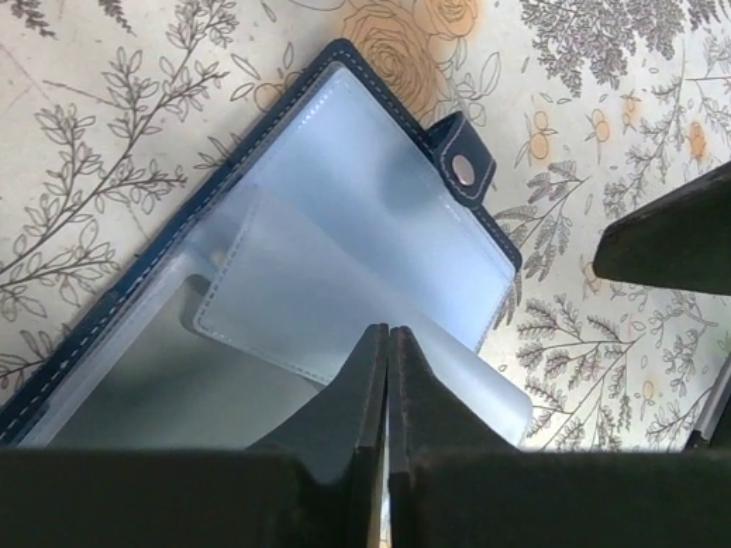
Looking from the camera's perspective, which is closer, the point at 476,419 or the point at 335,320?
the point at 476,419

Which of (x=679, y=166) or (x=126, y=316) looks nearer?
(x=126, y=316)

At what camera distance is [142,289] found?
0.485ft

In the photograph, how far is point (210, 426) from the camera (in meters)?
0.152

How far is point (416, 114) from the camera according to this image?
20.4cm

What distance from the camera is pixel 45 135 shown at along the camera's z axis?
0.140 m

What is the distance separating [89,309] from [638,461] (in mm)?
137

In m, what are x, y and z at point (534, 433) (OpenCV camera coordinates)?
(0.065, 0.061, 0.231)

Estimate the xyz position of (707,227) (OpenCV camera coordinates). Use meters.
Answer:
(0.071, -0.010, 0.121)

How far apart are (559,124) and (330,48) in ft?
0.384

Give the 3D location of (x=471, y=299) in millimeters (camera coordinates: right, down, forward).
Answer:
(36, 8, 202)

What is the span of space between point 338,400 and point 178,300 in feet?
0.232

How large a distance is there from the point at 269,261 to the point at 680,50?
0.283 meters

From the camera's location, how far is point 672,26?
31.4 centimetres

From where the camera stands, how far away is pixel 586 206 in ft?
0.848

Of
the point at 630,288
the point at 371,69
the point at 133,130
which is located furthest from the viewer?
the point at 630,288

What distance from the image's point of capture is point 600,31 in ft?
0.894

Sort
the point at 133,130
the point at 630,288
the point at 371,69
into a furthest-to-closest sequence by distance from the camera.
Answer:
the point at 630,288
the point at 371,69
the point at 133,130

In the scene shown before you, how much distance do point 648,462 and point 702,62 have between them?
37.3 centimetres

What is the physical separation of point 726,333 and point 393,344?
285 millimetres

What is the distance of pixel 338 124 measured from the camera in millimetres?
173

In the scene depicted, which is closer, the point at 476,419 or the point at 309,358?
the point at 476,419

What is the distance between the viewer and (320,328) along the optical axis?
0.527ft
